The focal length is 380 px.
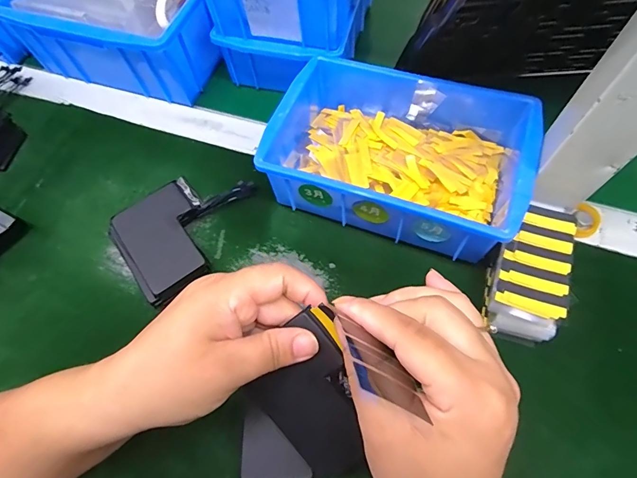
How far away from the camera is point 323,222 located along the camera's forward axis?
0.333m

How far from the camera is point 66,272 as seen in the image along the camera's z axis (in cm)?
32.5

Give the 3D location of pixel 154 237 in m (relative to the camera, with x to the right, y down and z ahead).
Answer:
(-0.134, -0.001, 0.307)

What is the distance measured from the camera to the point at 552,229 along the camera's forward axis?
0.905 feet

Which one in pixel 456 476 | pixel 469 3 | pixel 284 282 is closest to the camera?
pixel 456 476

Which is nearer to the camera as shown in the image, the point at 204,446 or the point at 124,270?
the point at 204,446

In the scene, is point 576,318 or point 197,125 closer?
point 576,318

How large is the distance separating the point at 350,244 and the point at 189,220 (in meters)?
0.144

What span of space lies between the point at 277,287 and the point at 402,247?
0.486 feet

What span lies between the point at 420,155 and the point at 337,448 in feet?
0.775

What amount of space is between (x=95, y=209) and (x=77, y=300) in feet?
0.292

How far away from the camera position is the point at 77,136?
394 mm

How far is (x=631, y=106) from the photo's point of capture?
0.201 metres

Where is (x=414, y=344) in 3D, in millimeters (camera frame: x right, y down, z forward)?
(41, 45, 162)

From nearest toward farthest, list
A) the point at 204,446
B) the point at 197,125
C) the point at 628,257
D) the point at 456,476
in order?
the point at 456,476 → the point at 204,446 → the point at 628,257 → the point at 197,125

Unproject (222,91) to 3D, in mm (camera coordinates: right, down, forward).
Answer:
(-108, -166, 424)

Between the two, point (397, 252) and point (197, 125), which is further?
point (197, 125)

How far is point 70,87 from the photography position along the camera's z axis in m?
0.428

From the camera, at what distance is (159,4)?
1.175 ft

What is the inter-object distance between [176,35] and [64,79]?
187mm

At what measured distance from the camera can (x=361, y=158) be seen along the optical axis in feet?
1.060

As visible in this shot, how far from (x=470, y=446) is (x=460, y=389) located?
0.022 m

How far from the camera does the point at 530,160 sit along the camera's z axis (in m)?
0.270
